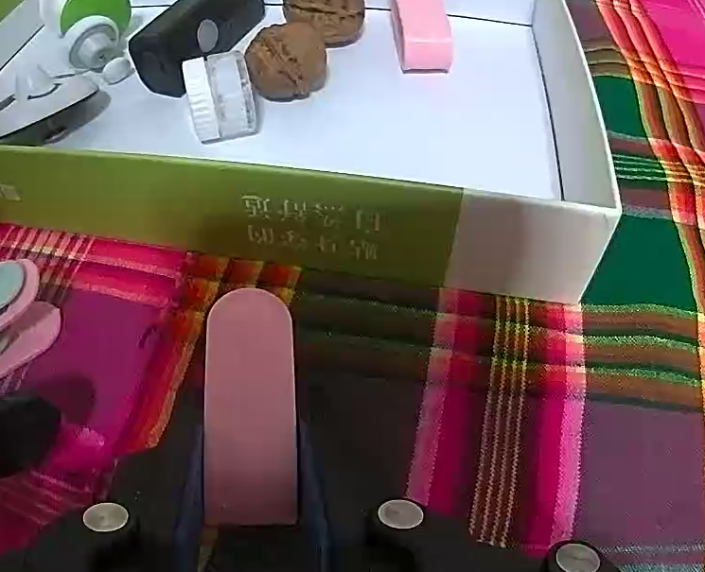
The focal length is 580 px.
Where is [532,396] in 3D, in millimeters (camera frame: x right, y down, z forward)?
(43, 26, 132)

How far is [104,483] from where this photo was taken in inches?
4.66

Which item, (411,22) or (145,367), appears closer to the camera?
(145,367)

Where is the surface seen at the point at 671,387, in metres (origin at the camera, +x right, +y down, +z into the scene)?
(0.083, 0.026, 0.132)

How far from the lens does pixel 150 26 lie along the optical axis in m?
0.18

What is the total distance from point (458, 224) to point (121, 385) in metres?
0.09

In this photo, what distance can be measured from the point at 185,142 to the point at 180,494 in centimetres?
13.3

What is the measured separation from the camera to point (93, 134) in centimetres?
18.7

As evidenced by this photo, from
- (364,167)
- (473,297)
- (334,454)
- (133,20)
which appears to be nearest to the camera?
(334,454)

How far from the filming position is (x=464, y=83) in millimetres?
202

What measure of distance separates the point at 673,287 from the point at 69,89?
202 millimetres

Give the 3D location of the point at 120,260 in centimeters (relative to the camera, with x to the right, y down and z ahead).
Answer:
(-6.5, -0.7, 15.6)

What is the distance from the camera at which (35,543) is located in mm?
66

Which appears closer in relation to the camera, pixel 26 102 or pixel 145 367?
pixel 145 367

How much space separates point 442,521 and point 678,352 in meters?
0.10

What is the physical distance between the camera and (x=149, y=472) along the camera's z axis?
0.09 m

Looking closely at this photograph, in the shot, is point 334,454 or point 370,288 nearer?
point 334,454

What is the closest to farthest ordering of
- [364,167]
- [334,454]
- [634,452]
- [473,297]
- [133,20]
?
1. [334,454]
2. [634,452]
3. [473,297]
4. [364,167]
5. [133,20]

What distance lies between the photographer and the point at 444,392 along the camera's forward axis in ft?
0.44

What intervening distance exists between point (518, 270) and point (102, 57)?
17.5cm

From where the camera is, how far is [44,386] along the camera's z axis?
0.13m

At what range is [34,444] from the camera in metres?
0.10

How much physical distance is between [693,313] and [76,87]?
208mm
